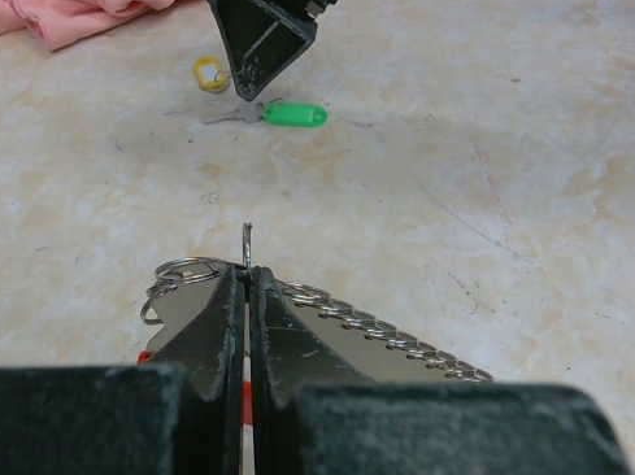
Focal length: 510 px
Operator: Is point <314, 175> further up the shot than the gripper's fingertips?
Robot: Yes.
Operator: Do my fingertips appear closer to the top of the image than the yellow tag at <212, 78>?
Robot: No.
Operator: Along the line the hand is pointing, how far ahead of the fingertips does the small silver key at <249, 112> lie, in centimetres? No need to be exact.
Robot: 24 centimetres.
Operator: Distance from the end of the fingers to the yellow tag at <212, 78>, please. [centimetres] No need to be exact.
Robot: 31 centimetres.
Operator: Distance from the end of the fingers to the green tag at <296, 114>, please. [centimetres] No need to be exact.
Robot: 25 centimetres.
